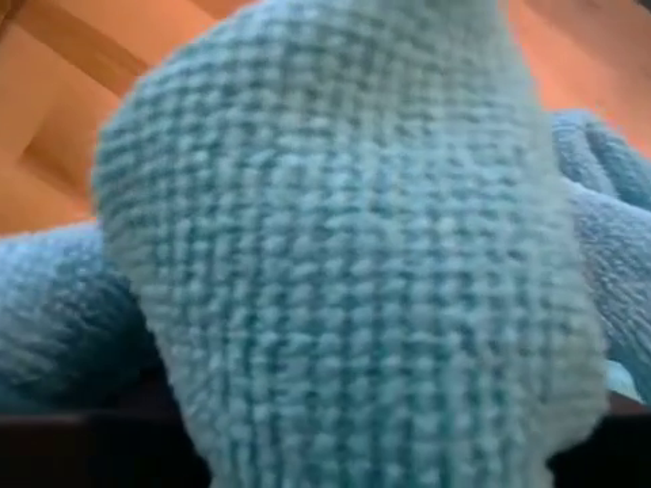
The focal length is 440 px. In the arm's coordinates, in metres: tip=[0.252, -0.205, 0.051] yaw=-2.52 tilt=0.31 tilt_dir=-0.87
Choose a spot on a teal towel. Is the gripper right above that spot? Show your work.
Teal towel: at (360, 244)
Going straight down, the gripper lands at: (340, 321)
Error right in the picture ≈ -0.001 m
Error up in the picture ≈ 0.022 m
Picture right, in the arm's axes = (cos(yaw), sin(yaw)) = (cos(-2.52), sin(-2.52)) = (-0.813, -0.582)
Picture up, in the arm's axes = (-sin(yaw), cos(yaw)) = (0.582, -0.813)
Move = error right × picture right + error up × picture up = -0.001 × (-0.813, -0.582) + 0.022 × (0.582, -0.813) = (0.014, -0.017) m
Target = tip + move = (0.252, -0.205) + (0.014, -0.017) = (0.266, -0.222) m
Length of the move = √(0.014² + (-0.017)²) = 0.022 m
Lined up (within 0.02 m)? 0.022 ≥ 0.02, so no
